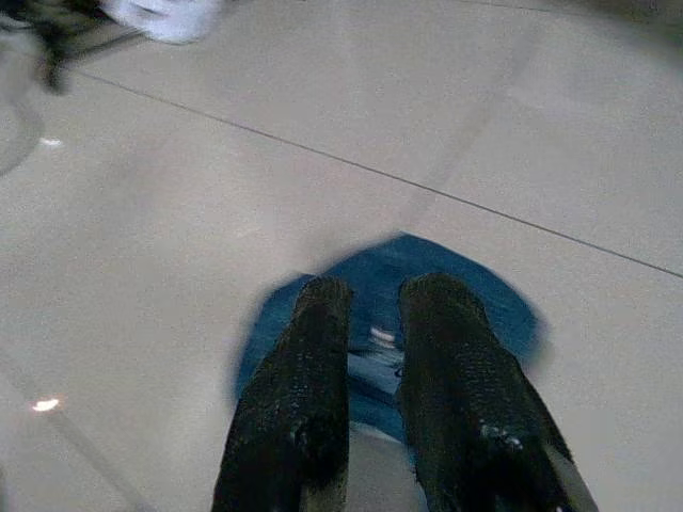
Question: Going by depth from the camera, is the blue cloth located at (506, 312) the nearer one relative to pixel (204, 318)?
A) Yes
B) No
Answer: A)

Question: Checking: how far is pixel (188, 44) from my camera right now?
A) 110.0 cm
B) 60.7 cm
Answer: A)

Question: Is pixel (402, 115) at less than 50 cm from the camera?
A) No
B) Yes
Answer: A)

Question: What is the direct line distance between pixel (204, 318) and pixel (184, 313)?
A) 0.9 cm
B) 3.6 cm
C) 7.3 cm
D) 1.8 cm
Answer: B)

